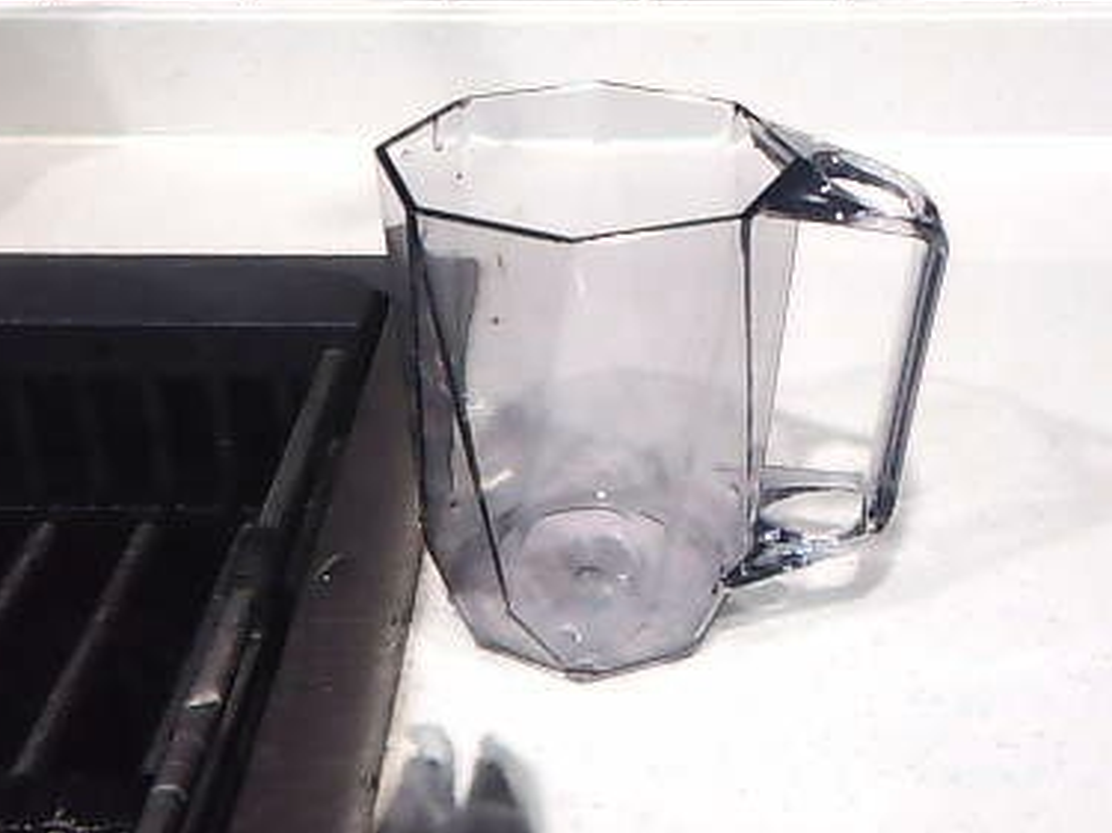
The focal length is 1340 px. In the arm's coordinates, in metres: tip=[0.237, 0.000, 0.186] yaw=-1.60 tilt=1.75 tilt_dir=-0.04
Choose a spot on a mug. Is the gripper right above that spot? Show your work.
Mug: at (618, 372)
Where the gripper would land: below the image
Gap right in the image ≈ 0.011 m
Gap up in the image ≈ 0.154 m
Image right, in the arm's axes = (cos(yaw), sin(yaw)) = (cos(-1.60), sin(-1.60)) = (-0.029, -1.000)
Image up, in the arm's axes = (-sin(yaw), cos(yaw)) = (1.000, -0.029)
Move = gap right * image right + gap up * image up = 0.011 * (-0.029, -1.000) + 0.154 * (1.000, -0.029) = (0.154, -0.015) m
New position = tip + move = (0.237, 0.000) + (0.154, -0.015) = (0.391, -0.015) m
Distance to move = sqrt(0.154^2 + (-0.015)^2) = 0.155 m
Lined up (within 0.02 m)? 0.155 >= 0.02, so no
